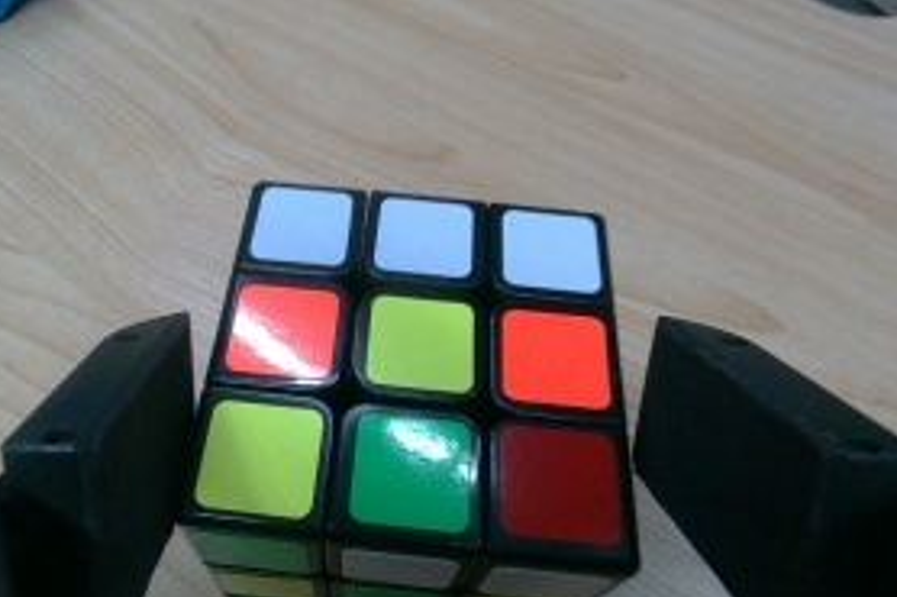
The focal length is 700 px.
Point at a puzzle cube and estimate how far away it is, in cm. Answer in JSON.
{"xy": [408, 505], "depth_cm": 7.6}
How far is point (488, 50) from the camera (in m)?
0.22
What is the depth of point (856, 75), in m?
0.22
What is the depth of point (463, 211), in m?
0.10
